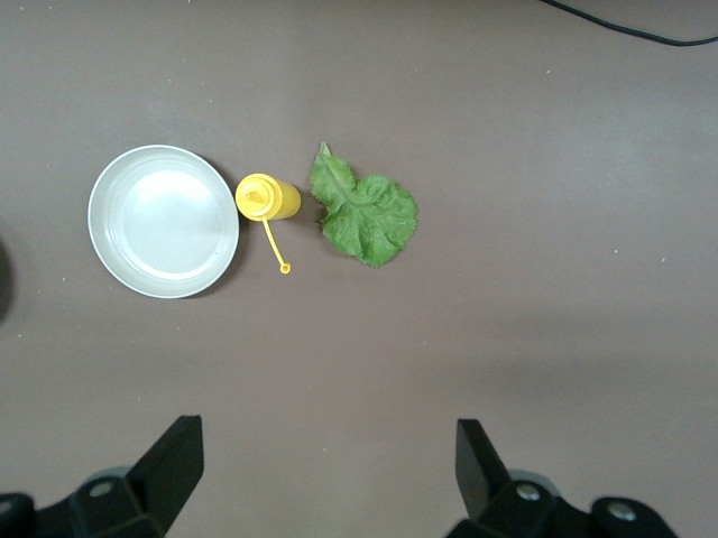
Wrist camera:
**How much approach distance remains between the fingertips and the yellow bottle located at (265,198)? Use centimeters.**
28.2 cm

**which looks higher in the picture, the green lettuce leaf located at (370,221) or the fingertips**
The green lettuce leaf located at (370,221)

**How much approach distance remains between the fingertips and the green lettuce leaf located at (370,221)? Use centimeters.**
41.4 cm

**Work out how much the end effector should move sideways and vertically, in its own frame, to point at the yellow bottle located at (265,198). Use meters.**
0.082 m left / 0.099 m up

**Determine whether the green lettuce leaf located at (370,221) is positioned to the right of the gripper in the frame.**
Yes

